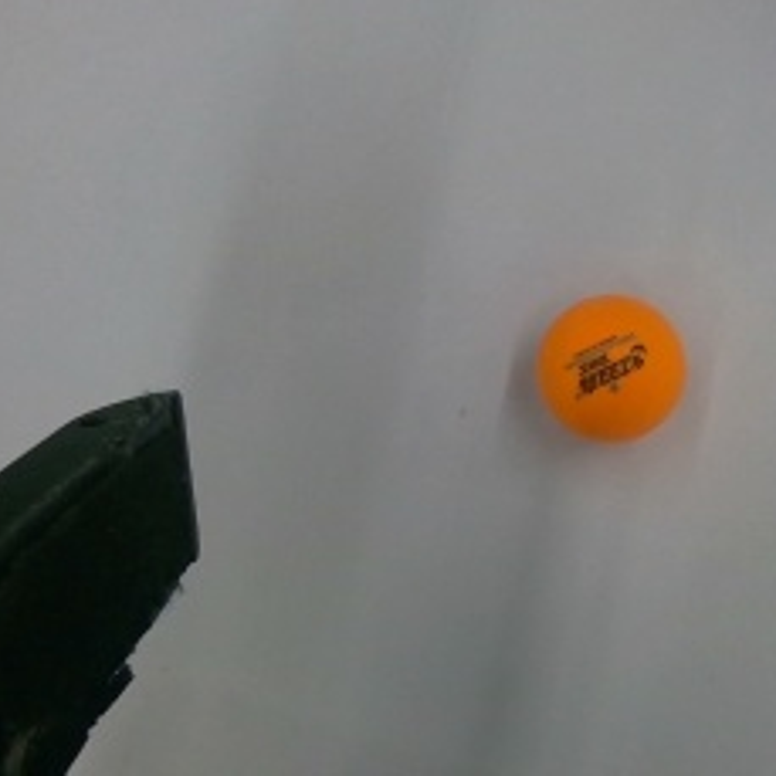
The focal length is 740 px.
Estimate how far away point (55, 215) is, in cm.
26.6
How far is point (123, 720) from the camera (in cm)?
24.1
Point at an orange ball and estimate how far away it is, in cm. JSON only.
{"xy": [611, 354], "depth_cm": 18.4}
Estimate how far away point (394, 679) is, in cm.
22.6
